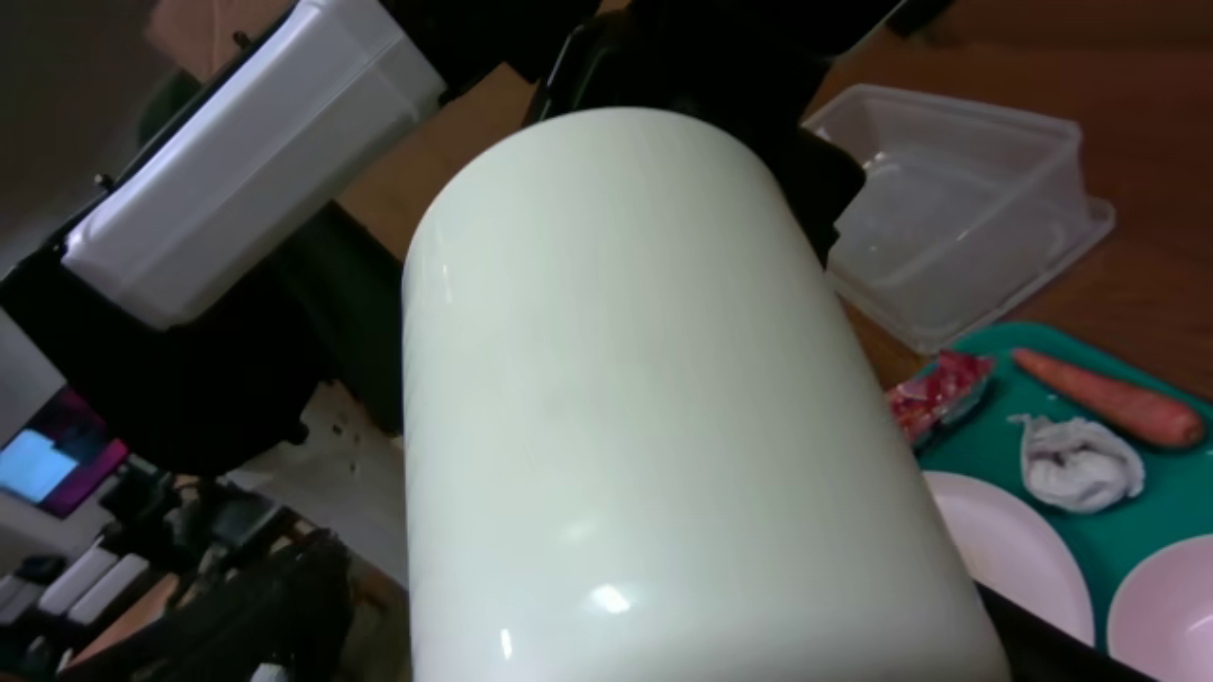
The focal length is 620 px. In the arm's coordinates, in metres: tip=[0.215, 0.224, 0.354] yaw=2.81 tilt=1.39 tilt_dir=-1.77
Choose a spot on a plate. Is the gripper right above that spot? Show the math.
Plate: at (1020, 561)
Where the gripper would land: (599, 564)
Offset right in the picture ~ 0.058 m
Offset up in the picture ~ 0.162 m
Picture right, in the arm's axes = (cos(yaw), sin(yaw)) = (cos(2.81), sin(2.81)) = (-0.946, 0.326)
Picture up, in the arm's axes = (-sin(yaw), cos(yaw)) = (-0.326, -0.946)
Move = offset right * picture right + offset up * picture up = 0.058 * (-0.946, 0.326) + 0.162 * (-0.326, -0.946) = (-0.108, -0.134) m
Goal = tip + move = (0.215, 0.224) + (-0.108, -0.134) = (0.107, 0.090) m
Distance to move = sqrt((-0.108)**2 + (-0.134)**2) = 0.172 m
Lined up (within 0.02 m)? 0.172 >= 0.02, so no
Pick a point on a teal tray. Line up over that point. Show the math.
Teal tray: at (1119, 537)
Where the gripper would land: (599, 564)
Offset right in the picture ~ 0.112 m
Offset up in the picture ~ 0.162 m
Picture right, in the arm's axes = (cos(yaw), sin(yaw)) = (cos(2.81), sin(2.81)) = (-0.946, 0.326)
Picture up, in the arm's axes = (-sin(yaw), cos(yaw)) = (-0.326, -0.946)
Move = offset right * picture right + offset up * picture up = 0.112 * (-0.946, 0.326) + 0.162 * (-0.326, -0.946) = (-0.159, -0.117) m
Goal = tip + move = (0.215, 0.224) + (-0.159, -0.117) = (0.056, 0.107) m
Distance to move = sqrt((-0.159)**2 + (-0.117)**2) = 0.197 m
Already lined up (within 0.02 m)? 0.197 >= 0.02, so no
